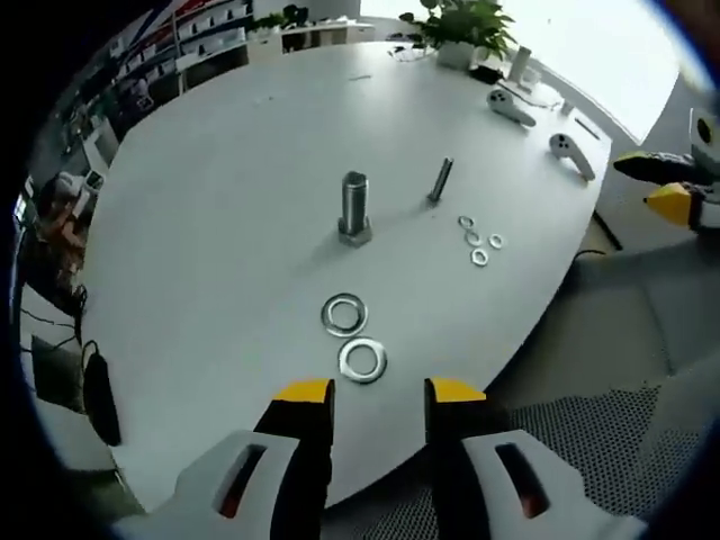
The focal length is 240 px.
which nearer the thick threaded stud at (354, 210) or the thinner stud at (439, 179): The thick threaded stud
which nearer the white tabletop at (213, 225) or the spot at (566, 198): The white tabletop at (213, 225)
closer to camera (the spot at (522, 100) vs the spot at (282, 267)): The spot at (282, 267)
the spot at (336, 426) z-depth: 0.148 meters
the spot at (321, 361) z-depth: 0.169 meters
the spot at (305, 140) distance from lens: 0.287 meters
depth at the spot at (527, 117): 0.380 meters
